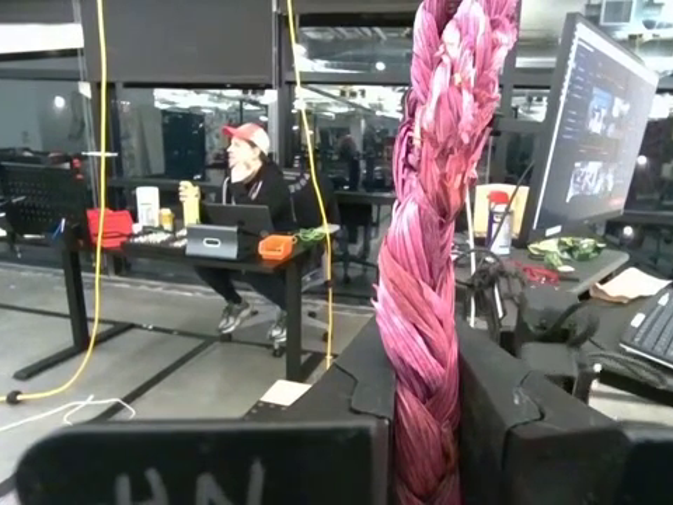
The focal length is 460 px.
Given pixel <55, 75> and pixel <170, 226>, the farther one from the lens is pixel <55, 75>.
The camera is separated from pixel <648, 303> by 102cm.
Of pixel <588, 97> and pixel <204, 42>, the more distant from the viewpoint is pixel <204, 42>.
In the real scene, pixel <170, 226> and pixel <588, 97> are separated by 230cm, point to point.
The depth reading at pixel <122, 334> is 329cm.
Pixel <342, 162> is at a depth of 345cm.
